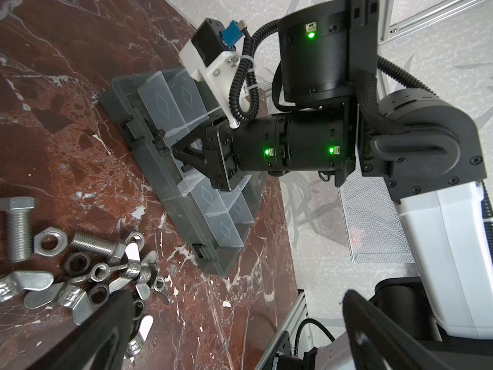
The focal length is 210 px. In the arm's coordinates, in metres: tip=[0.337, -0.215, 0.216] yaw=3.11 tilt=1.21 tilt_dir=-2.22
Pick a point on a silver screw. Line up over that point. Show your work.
Silver screw: at (18, 206)
Where the gripper would land: (60, 293)
Offset right in the image ≈ -0.050 m
Offset up in the image ≈ 0.062 m
Image right, in the arm's axes = (cos(yaw), sin(yaw)) = (cos(3.11), sin(3.11)) = (-1.000, 0.032)
Image up, in the arm's axes = (-sin(yaw), cos(yaw)) = (-0.032, -1.000)
Move = offset right × image right + offset up × image up = -0.050 × (-1.000, 0.032) + 0.062 × (-0.032, -1.000) = (0.048, -0.064) m
New position = tip + move = (0.337, -0.215) + (0.048, -0.064) = (0.385, -0.279) m
Distance to move = √(0.048² + (-0.064)²) = 0.080 m
Already lined up (within 0.02 m)? 0.080 ≥ 0.02, so no
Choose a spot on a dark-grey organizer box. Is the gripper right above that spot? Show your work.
Dark-grey organizer box: at (120, 100)
Where the gripper would land: (60, 293)
Offset right in the image ≈ -0.007 m, after correcting for the viewing angle (in raw pixels, the point is right of the landing spot)
Offset up in the image ≈ 0.186 m
Image right, in the arm's axes = (cos(yaw), sin(yaw)) = (cos(3.11), sin(3.11)) = (-1.000, 0.032)
Image up, in the arm's axes = (-sin(yaw), cos(yaw)) = (-0.032, -1.000)
Move = offset right × image right + offset up × image up = -0.007 × (-1.000, 0.032) + 0.186 × (-0.032, -1.000) = (0.001, -0.186) m
New position = tip + move = (0.337, -0.215) + (0.001, -0.186) = (0.338, -0.401) m
Distance to move = √(0.001² + (-0.186)²) = 0.186 m
Lined up (within 0.02 m)? 0.186 ≥ 0.02, so no
